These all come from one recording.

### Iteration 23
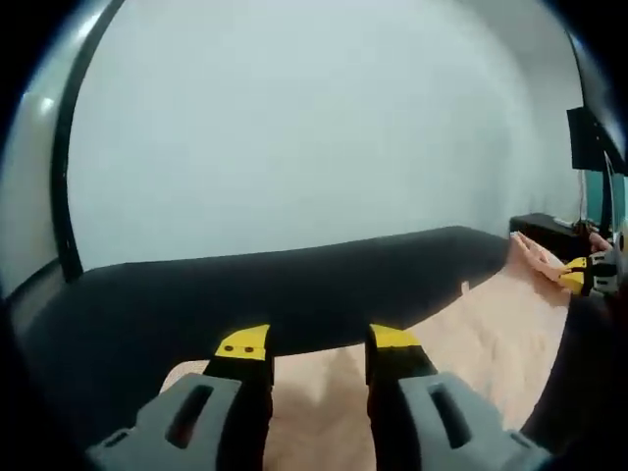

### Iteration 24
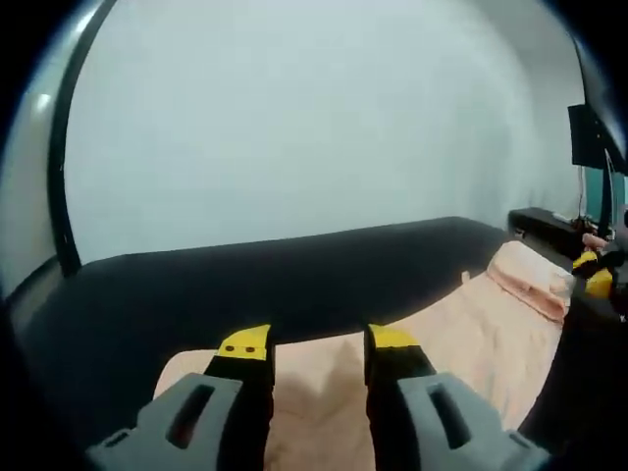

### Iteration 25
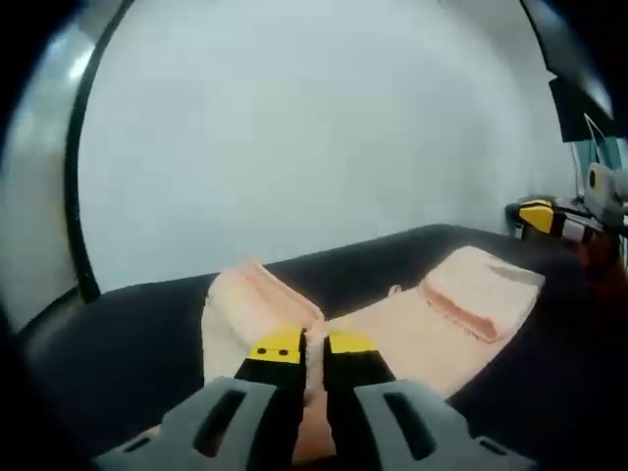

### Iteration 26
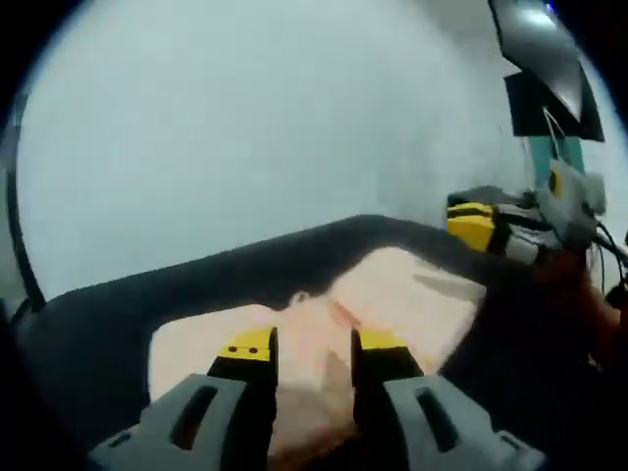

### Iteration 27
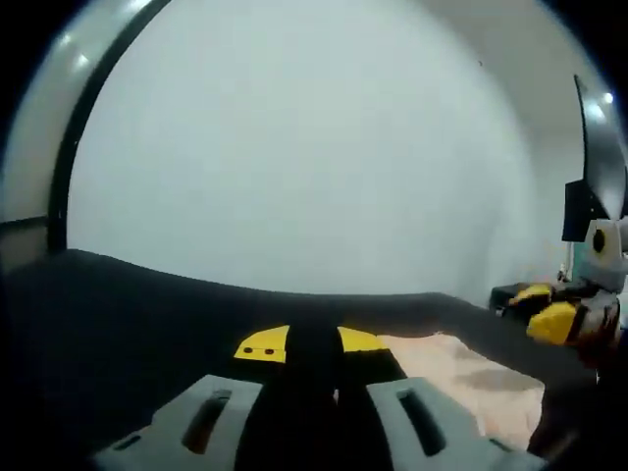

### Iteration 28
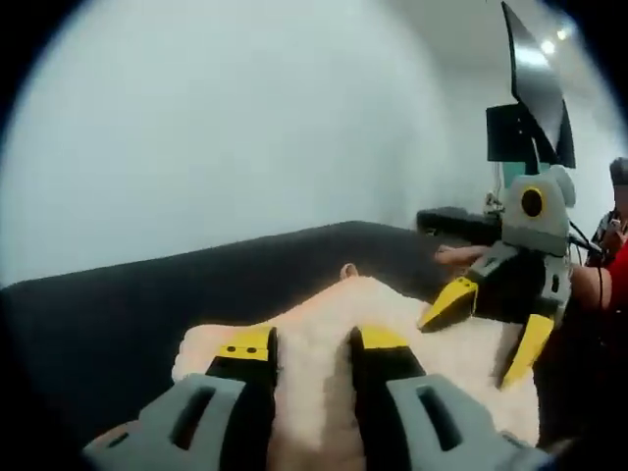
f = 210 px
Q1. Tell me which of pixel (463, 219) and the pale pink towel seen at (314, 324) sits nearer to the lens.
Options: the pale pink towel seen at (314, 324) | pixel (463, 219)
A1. the pale pink towel seen at (314, 324)

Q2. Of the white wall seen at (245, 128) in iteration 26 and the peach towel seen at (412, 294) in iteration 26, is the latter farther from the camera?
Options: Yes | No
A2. No

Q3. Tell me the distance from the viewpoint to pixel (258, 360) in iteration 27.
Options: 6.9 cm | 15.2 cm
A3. 6.9 cm

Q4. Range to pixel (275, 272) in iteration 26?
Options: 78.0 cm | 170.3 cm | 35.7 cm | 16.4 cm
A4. 35.7 cm

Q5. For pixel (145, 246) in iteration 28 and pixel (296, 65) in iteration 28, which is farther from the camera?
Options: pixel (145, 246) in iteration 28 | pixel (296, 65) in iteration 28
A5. pixel (296, 65) in iteration 28

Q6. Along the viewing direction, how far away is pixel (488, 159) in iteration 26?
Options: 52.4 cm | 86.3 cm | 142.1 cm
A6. 142.1 cm

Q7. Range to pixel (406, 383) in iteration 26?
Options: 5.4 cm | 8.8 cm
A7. 5.4 cm

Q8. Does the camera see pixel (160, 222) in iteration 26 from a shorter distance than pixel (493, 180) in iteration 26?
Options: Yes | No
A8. Yes

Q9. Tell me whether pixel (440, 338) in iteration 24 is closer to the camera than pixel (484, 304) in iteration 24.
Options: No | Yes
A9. Yes

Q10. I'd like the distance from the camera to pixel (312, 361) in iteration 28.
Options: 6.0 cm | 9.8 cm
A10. 9.8 cm

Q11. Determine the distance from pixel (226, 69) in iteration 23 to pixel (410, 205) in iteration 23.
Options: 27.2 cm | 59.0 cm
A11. 59.0 cm

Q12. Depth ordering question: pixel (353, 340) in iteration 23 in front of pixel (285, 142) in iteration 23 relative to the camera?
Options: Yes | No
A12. Yes

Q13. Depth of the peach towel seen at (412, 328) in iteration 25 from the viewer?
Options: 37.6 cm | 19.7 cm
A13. 19.7 cm

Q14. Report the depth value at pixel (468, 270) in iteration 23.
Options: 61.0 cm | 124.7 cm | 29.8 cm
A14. 29.8 cm

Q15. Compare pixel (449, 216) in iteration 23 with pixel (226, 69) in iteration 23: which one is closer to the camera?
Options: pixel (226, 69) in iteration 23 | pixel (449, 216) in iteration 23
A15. pixel (226, 69) in iteration 23

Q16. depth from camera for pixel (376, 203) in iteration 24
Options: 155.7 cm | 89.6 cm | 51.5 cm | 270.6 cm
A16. 51.5 cm

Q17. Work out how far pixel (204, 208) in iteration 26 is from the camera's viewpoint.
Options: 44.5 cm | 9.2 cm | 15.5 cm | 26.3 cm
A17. 44.5 cm

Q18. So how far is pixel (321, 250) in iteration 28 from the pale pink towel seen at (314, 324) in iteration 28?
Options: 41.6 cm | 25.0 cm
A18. 25.0 cm

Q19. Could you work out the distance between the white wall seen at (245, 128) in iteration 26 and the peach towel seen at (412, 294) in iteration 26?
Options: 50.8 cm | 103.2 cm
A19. 50.8 cm

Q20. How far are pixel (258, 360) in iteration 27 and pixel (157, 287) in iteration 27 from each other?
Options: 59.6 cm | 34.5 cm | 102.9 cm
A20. 34.5 cm

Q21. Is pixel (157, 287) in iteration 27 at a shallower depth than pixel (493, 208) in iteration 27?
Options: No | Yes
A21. Yes

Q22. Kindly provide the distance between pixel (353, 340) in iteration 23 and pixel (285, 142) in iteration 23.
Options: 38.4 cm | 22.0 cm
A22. 38.4 cm

